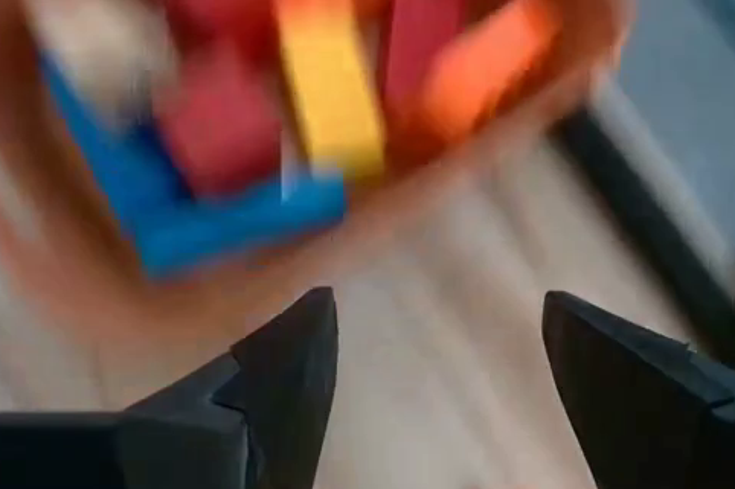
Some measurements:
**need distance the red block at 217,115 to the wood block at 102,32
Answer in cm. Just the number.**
5.2

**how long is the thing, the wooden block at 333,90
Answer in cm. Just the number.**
7.2

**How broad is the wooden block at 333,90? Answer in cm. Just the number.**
3.0

